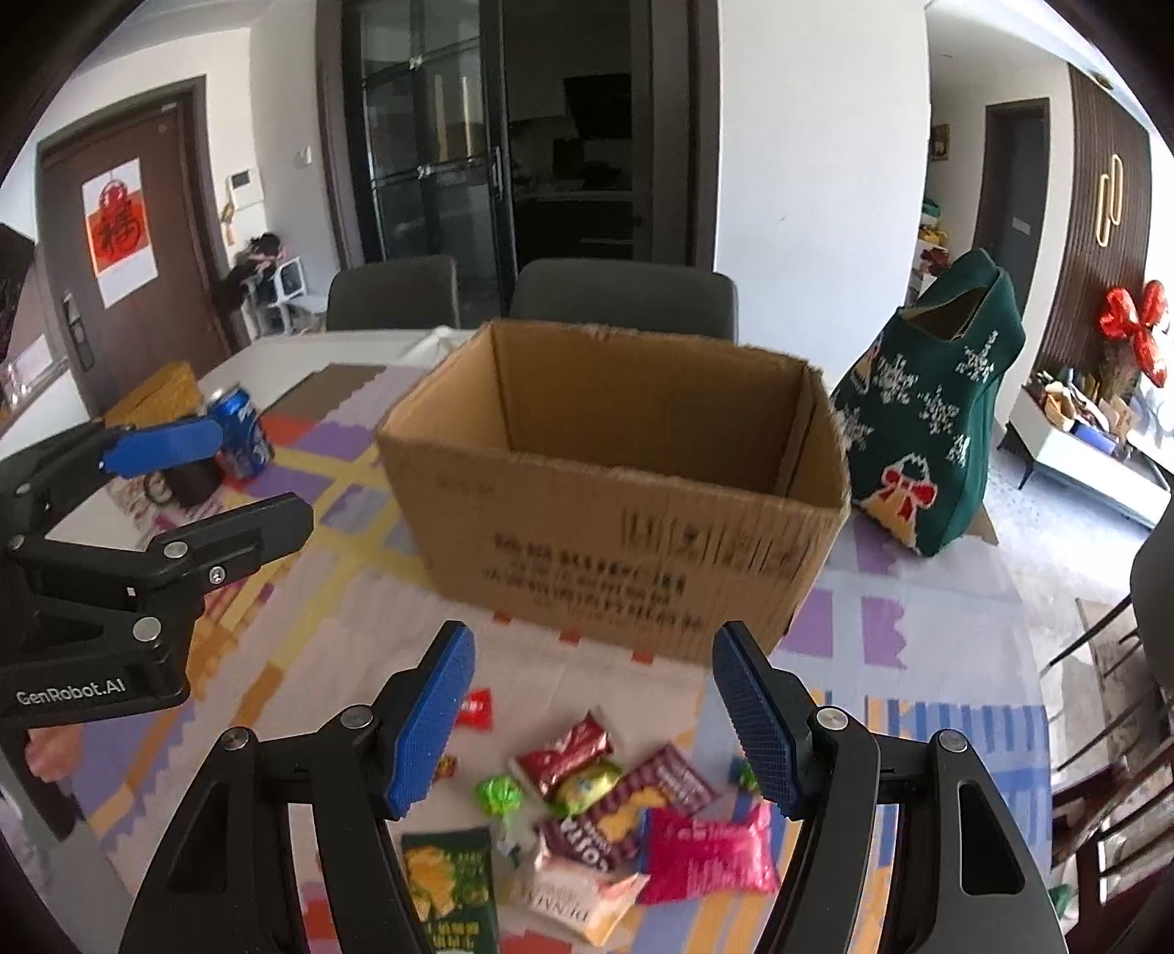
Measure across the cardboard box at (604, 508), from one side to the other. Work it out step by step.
True size ≈ 19.9 cm
Edges: (580, 633), (640, 333)
Size in the image = √((640 - 580)² + (633 - 333)²) = 306 px
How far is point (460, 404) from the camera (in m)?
0.295
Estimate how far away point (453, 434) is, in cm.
29.2
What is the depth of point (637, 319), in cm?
65.5
